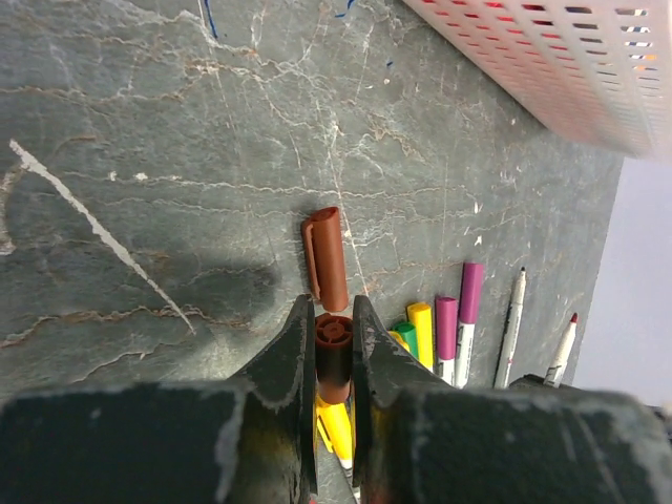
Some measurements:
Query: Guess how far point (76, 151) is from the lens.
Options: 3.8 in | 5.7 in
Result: 3.8 in
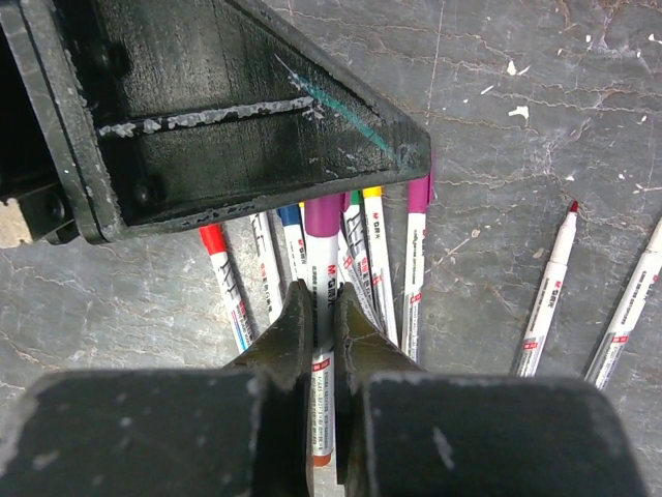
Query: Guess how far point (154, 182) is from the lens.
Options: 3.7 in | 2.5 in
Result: 3.7 in
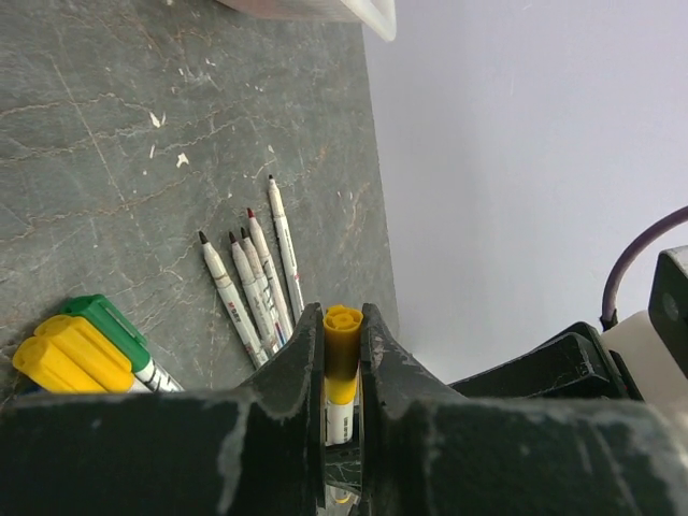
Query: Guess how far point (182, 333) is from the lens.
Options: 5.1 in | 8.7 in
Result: 8.7 in
